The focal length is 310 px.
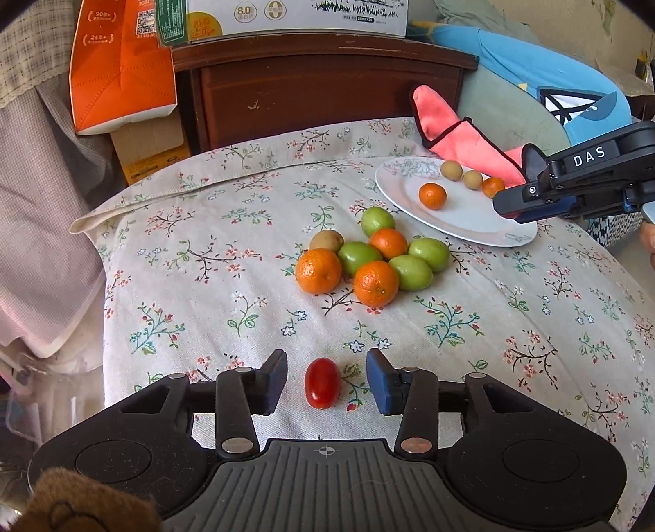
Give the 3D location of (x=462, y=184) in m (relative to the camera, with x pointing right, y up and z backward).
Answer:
(0.180, 0.133, -0.367)

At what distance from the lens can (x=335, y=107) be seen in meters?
0.39

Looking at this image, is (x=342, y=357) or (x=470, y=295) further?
(x=470, y=295)

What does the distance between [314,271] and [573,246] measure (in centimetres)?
33.4

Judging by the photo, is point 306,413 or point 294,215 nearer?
point 306,413

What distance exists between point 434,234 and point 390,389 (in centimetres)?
21.5

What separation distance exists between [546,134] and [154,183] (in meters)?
0.56

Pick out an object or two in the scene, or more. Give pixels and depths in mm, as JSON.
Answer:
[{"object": "red cherry tomato", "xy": [322, 383], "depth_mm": 164}, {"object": "orange box", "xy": [119, 70], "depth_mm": 281}, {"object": "dark wooden cabinet", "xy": [328, 94], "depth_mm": 368}, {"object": "flowered tablecloth", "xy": [205, 262], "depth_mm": 250}]

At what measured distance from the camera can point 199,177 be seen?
1.085ft

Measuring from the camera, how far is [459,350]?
196 mm

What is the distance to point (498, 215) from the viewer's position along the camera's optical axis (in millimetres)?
317

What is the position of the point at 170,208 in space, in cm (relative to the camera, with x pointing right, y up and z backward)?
(-17.7, 8.4, -30.2)

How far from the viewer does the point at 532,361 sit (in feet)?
0.61

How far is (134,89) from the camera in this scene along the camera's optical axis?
304mm

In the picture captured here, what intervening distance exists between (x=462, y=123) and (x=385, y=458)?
1.656 ft

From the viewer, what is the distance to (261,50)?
27.5 cm

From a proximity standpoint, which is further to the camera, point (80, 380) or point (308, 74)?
point (80, 380)

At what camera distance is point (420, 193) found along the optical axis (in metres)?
0.30
